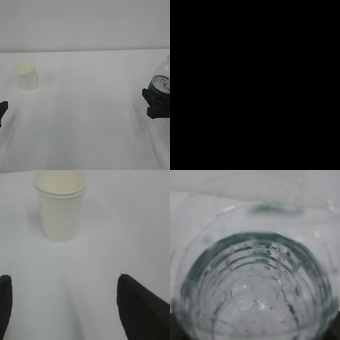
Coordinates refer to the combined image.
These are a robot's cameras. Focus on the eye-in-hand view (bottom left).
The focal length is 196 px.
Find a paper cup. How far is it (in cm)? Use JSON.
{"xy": [61, 202], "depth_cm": 23.0}
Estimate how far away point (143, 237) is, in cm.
29.4
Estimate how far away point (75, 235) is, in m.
0.293
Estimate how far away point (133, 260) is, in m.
0.262
